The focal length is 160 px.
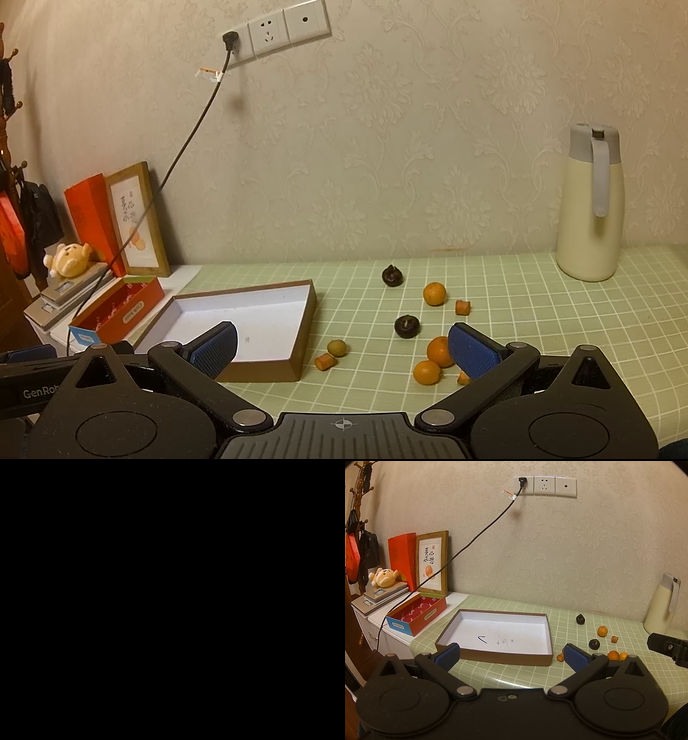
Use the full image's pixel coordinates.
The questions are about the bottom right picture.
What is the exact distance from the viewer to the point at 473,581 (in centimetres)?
80.5

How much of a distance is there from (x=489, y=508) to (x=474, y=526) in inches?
4.65

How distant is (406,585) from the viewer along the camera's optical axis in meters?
0.82

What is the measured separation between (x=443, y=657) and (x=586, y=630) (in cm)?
55.4

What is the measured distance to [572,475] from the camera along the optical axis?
1.467 feet

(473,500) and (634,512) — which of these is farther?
(473,500)

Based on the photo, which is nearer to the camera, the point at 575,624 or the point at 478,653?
the point at 478,653

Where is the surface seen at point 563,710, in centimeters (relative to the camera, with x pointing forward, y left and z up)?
(4.8, -1.9, -3.9)

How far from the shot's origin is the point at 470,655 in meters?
0.41

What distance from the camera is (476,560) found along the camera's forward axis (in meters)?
0.75

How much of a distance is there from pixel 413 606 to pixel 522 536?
597 millimetres

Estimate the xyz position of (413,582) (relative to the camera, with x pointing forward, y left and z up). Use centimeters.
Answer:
(83.8, 61.3, 14.6)

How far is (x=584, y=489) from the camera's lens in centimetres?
46.2

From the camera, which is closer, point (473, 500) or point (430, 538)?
point (473, 500)

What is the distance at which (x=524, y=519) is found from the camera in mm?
599

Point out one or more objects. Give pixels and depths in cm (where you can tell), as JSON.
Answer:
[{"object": "power cable", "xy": [479, 534]}, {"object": "plush toy", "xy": [384, 576], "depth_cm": 72.0}, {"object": "red open box", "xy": [417, 614]}]

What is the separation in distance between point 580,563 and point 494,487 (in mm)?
502

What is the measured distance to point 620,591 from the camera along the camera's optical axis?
59.5cm
